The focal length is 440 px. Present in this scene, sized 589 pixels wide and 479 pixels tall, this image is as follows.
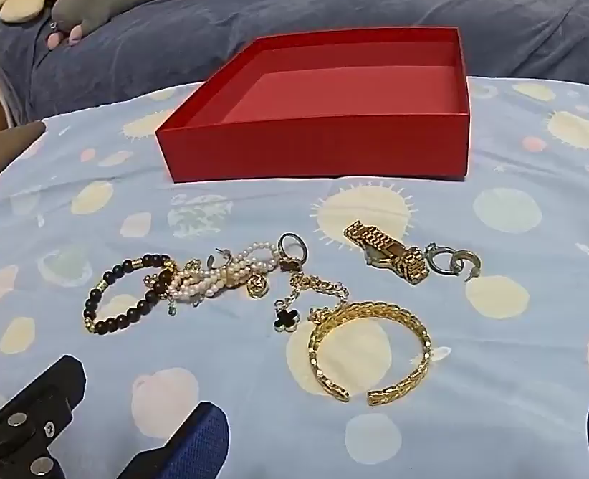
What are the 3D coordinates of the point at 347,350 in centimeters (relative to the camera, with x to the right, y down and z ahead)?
(2.5, 5.4, 21.0)

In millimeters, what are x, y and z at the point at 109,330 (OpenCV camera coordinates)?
(-116, 52, 250)

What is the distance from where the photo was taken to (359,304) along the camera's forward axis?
22.6 cm

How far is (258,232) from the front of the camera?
0.950ft

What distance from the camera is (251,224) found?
0.977ft

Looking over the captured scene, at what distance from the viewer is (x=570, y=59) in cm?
70.5

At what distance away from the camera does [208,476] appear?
9.6cm

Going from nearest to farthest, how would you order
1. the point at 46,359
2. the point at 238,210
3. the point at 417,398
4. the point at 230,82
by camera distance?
the point at 417,398 < the point at 46,359 < the point at 238,210 < the point at 230,82

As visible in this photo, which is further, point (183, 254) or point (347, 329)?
point (183, 254)

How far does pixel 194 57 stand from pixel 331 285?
0.86 m

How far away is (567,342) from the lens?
183 millimetres

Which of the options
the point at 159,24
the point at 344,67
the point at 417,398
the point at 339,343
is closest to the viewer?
the point at 417,398

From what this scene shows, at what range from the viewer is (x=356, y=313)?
0.741ft

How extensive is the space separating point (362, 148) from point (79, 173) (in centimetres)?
29.8

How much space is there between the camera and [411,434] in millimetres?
170

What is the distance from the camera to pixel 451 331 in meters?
0.20

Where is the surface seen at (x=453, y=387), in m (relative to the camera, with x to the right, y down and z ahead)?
(0.070, 0.067, 0.181)

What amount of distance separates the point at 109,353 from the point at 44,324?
72mm

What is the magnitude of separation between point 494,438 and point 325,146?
219 millimetres

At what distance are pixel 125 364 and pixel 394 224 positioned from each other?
183 mm

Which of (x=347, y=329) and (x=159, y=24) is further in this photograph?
(x=159, y=24)

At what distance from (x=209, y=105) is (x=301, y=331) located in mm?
273

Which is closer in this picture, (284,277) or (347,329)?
(347,329)
